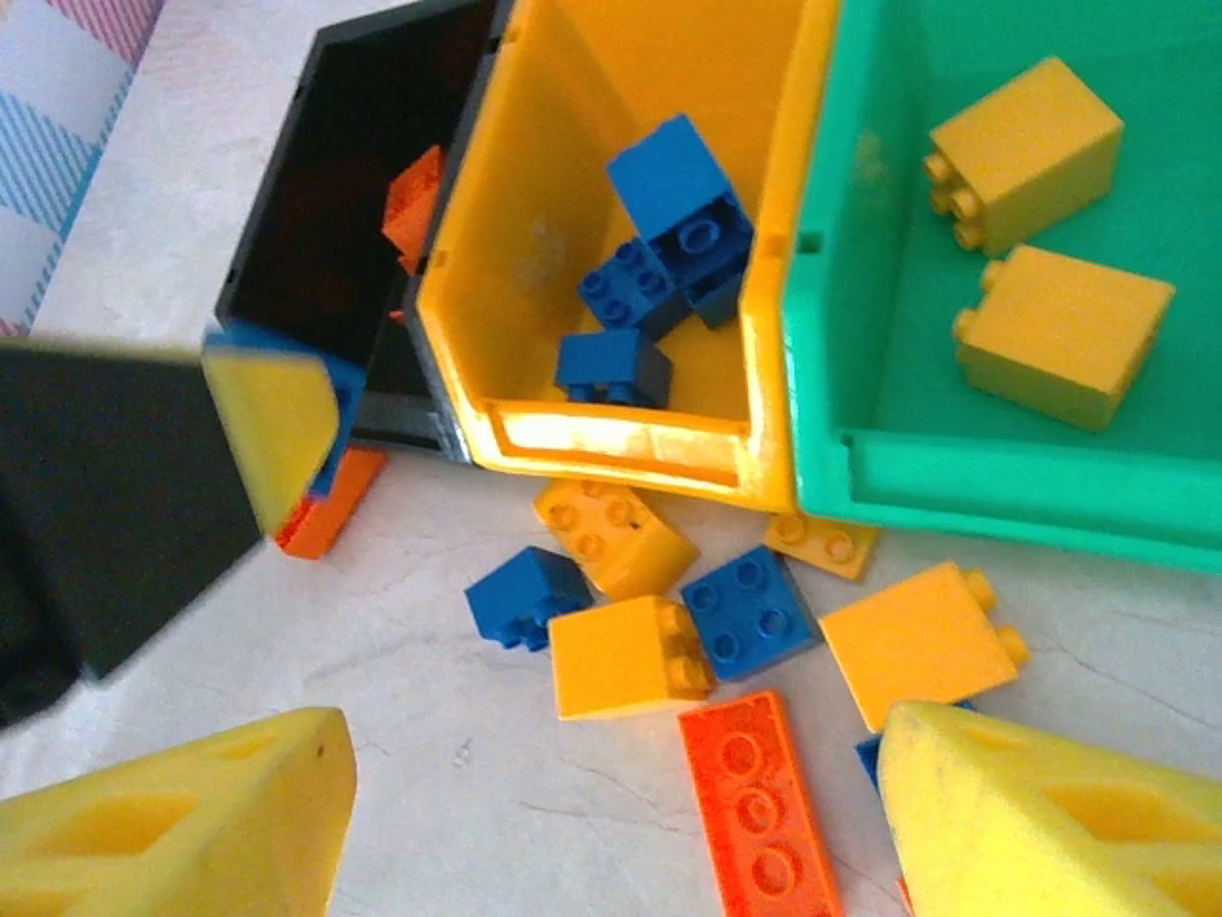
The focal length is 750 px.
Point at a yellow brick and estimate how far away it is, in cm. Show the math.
Position in the image: (1024, 157)
Endpoints: (986, 98), (1061, 218)
Apparent size = sqrt((1061 - 986)**2 + (218 - 98)**2) = 142 px
Physical size ~ 4.3 cm
Depth = focal length * physical size / apparent size = 750 * 4.3 / 142 = 22.7 cm
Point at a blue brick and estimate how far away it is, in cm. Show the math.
Position in the image: (749, 610)
Endpoints: (723, 566), (772, 663)
Apparent size = sqrt((772 - 723)**2 + (663 - 566)**2) = 109 px
Physical size ~ 3.2 cm
Depth = focal length * physical size / apparent size = 750 * 3.2 / 109 = 22.0 cm
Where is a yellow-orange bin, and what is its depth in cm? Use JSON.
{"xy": [592, 71], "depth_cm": 29.4}
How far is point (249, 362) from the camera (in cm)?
13.9
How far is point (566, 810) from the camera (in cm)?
25.7
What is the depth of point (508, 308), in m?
0.268
